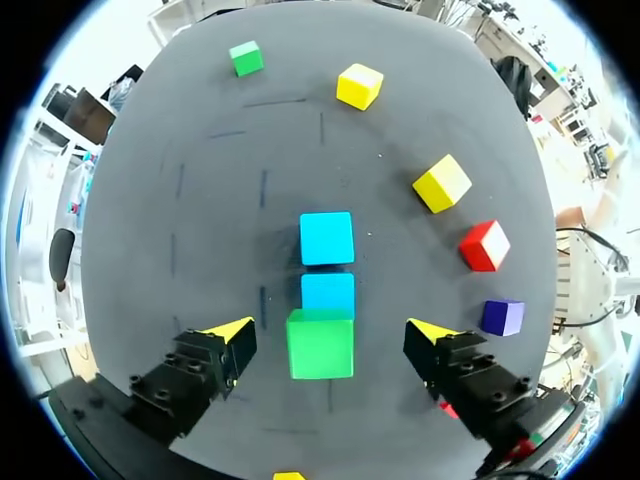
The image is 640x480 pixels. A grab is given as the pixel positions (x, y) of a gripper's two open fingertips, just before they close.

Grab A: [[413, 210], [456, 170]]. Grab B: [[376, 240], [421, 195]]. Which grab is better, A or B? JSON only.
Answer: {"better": "A", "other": "finger_hits_object"}

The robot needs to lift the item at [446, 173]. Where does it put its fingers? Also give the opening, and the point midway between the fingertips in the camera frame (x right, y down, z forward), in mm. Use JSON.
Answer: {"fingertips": [[407, 159], [464, 215]], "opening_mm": 67, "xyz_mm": [89, -47, 152]}

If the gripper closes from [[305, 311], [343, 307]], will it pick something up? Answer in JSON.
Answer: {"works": false, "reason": "too_narrow"}

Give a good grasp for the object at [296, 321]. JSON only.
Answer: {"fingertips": [[276, 315], [371, 314]]}

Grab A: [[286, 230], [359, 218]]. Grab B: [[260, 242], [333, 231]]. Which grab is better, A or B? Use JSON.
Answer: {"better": "A", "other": "finger_hits_object"}

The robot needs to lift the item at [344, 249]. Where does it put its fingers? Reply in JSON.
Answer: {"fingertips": [[287, 243], [363, 242]]}

